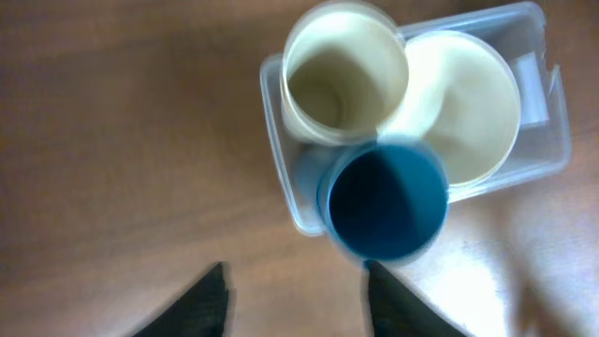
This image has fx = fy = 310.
| the container @ [508, 24] separation from fingertips | 39 centimetres |
